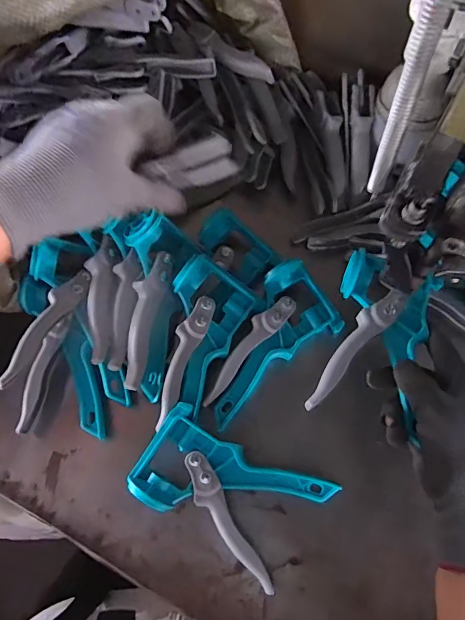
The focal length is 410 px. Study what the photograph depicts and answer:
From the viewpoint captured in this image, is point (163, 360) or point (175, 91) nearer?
point (163, 360)

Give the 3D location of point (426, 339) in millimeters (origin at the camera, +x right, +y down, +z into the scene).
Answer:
(164, 26, 337)

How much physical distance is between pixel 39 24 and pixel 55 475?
39.7 cm

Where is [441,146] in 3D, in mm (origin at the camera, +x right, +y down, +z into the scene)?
(107, -82, 213)

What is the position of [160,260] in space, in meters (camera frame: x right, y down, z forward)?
(-0.065, -0.044, 0.397)

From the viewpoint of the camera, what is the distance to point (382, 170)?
9.89 inches

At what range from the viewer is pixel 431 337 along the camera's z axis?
0.334 m

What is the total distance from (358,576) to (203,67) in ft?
1.701

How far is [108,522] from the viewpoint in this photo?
1.182 feet

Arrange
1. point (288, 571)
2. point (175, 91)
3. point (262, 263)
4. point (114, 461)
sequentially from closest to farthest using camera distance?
point (288, 571) < point (114, 461) < point (262, 263) < point (175, 91)

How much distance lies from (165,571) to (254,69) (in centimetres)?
48.1

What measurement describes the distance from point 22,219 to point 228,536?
0.277m

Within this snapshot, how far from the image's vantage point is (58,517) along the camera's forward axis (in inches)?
14.23

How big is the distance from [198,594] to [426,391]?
25.2cm

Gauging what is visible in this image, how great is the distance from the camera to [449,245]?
24.0 centimetres

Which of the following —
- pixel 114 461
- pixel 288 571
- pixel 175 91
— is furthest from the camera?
pixel 175 91

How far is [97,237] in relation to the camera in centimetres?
41.5

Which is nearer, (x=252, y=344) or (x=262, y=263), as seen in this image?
(x=252, y=344)

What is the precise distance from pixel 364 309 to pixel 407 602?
243 millimetres

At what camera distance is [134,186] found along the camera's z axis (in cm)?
31.4

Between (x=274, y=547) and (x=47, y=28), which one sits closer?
(x=274, y=547)

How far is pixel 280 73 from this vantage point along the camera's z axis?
1.605 feet

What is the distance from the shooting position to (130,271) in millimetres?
399
